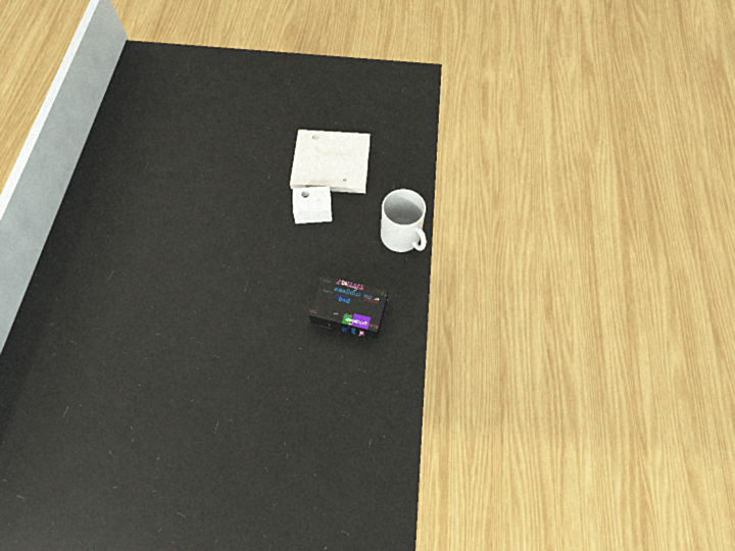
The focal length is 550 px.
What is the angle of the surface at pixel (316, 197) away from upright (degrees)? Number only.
90
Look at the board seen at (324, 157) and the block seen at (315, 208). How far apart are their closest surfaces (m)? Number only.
0.018
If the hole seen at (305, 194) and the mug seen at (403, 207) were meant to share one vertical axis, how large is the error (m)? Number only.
0.216
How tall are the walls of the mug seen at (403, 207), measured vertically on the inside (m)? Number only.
0.101
